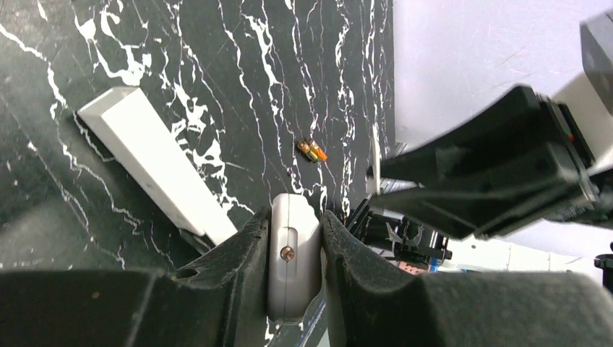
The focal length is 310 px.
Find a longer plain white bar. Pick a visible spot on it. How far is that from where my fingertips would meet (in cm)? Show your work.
Where the fingertips would meet: pixel (295, 213), depth ~ 14.9 cm
Longer plain white bar: pixel (120, 116), depth ~ 15.5 cm
Ahead = object depth - fingertip depth = 15.5 - 14.9 = 0.6 cm
Right of the fingertips ~ -8.8 cm
Down from the fingertips ~ -4.8 cm
Straight-line distance = sqrt(ahead**2 + right**2 + down**2) = sqrt(0.6**2 + (-8.8)**2 + (-4.8)**2) = 10.0 cm
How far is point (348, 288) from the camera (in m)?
0.064
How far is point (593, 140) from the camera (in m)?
0.179
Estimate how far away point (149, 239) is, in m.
0.210
